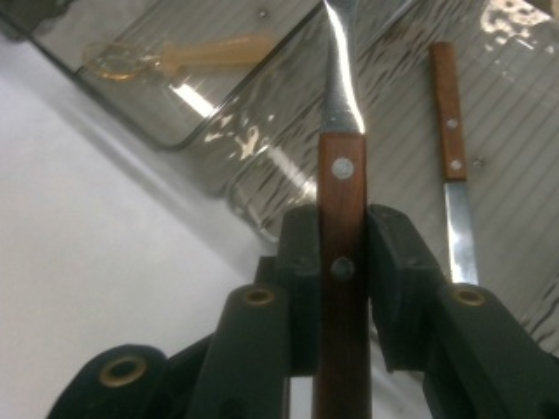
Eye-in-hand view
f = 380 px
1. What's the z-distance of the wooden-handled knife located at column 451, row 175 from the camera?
0.221 metres
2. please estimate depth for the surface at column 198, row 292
0.231 metres
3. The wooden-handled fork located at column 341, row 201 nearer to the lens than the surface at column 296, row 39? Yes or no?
yes
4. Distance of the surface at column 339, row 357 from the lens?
0.084 metres
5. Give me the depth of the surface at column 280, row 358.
0.052 metres
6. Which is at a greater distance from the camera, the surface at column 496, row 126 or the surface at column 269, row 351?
the surface at column 496, row 126
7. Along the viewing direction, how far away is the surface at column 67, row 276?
0.243 metres
